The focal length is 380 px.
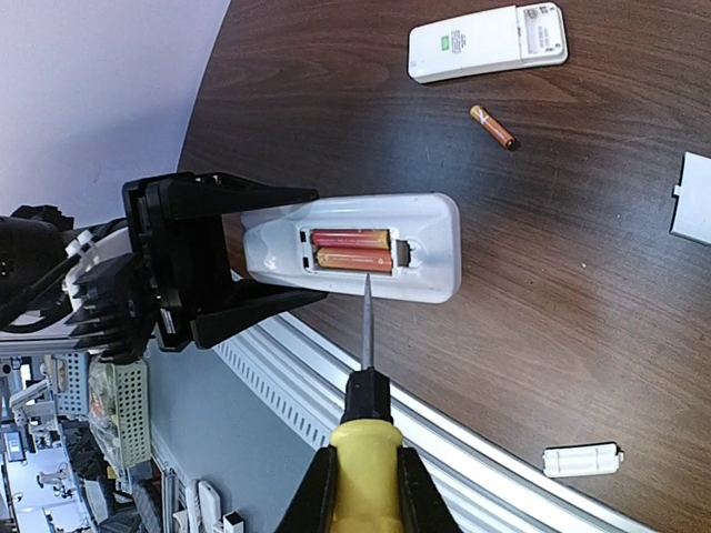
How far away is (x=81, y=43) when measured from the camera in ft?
1.438

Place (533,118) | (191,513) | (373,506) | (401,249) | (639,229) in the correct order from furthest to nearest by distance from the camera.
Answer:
(191,513) > (533,118) > (639,229) > (401,249) > (373,506)

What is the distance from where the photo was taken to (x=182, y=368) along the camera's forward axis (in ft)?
1.948

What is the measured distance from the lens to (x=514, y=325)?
26.0 cm

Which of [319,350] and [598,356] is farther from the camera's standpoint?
[319,350]

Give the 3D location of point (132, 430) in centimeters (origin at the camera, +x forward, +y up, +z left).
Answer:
(69.2, -37.7, 51.8)

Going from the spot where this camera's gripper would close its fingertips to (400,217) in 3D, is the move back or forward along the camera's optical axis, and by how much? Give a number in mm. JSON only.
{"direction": "forward", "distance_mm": 69}

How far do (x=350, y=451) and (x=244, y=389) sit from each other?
1.423ft

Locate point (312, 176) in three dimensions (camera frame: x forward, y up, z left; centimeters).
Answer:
(39.6, 9.5, 5.2)

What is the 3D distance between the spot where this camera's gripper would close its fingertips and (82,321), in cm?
10.6

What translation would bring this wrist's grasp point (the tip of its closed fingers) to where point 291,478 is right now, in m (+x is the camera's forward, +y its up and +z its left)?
(0.316, -0.208, 0.087)

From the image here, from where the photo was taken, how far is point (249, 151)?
475 mm

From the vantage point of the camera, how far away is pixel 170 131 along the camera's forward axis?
616mm

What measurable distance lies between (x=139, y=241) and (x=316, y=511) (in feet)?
0.564

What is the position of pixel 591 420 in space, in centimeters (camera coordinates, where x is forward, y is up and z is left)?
(21.8, -11.1, -16.4)

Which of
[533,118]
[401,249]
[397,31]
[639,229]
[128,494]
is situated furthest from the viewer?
[128,494]

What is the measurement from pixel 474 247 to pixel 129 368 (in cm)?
73.8

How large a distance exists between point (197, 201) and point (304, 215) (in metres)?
0.056

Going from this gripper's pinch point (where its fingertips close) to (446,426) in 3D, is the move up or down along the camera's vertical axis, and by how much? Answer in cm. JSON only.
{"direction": "down", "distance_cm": 8.2}

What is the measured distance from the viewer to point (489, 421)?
26.9cm

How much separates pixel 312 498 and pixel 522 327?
230 millimetres

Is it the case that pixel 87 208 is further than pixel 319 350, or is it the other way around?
pixel 87 208

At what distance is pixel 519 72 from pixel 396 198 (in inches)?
7.44

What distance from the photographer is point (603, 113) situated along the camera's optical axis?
0.216 meters

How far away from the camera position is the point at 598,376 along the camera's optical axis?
219 mm

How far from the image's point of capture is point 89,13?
424mm

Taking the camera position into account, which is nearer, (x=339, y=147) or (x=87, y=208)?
(x=339, y=147)
